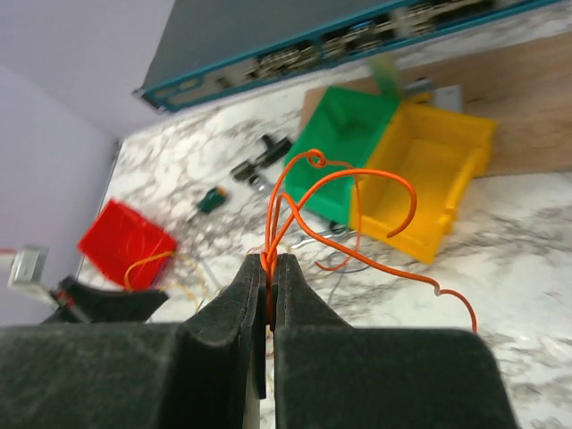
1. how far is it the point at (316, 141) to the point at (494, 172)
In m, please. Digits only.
0.25
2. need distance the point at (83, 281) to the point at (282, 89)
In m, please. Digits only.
0.60
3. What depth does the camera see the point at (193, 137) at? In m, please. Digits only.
0.80
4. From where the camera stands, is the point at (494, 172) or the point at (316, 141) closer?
point at (494, 172)
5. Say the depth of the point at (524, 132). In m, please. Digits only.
0.47
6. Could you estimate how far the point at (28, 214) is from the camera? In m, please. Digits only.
0.76
